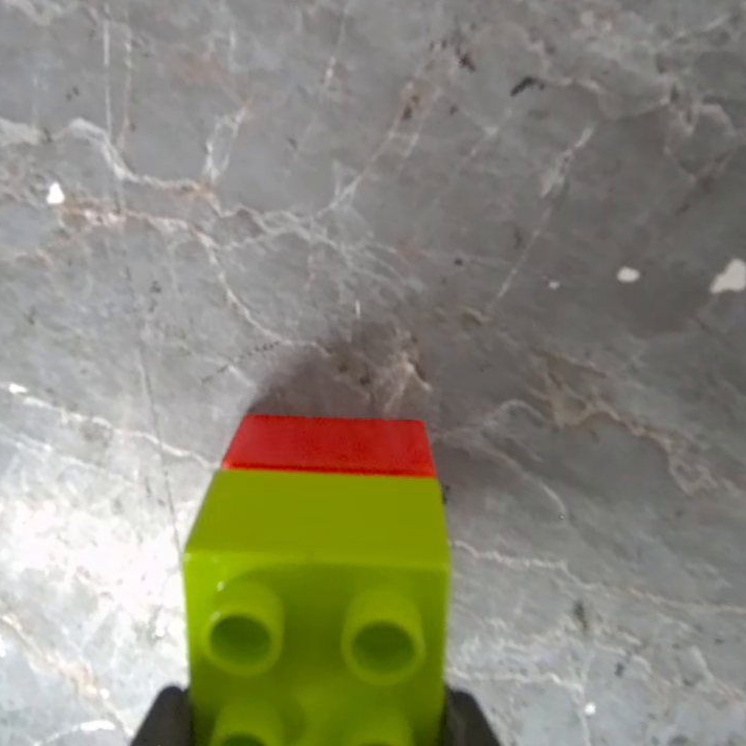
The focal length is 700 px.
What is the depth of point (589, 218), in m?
0.11
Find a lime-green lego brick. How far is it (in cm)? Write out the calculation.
Position in the image: (312, 556)
Edges: (195, 708), (441, 708)
Size in the image = 441 - 195 = 246 px
Physical size ≈ 3.0 cm
Depth = focal length · physical size / size in the image = 700 · 3.0 / 246 = 8.5 cm
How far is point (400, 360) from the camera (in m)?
0.12
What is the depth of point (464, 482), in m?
0.12
